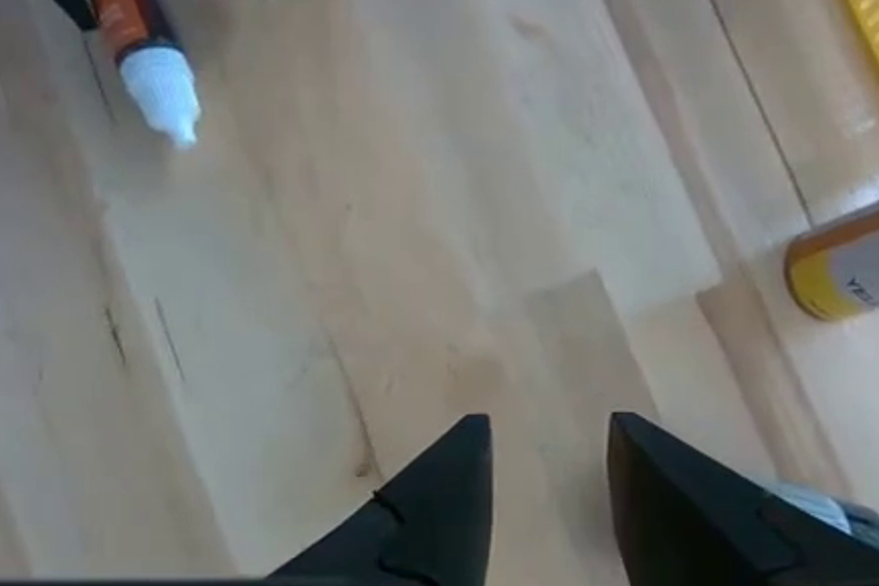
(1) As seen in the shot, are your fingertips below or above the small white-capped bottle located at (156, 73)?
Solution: In the shot, the fingertips are below the small white-capped bottle located at (156, 73).
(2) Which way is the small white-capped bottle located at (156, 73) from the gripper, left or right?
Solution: That's left.
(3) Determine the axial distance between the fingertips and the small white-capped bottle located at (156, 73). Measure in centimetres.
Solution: Close to 9.3 cm.
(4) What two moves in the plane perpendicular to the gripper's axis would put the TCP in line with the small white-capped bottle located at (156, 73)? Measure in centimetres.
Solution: Move the gripper 10.3 cm to the left and 6.0 cm up.
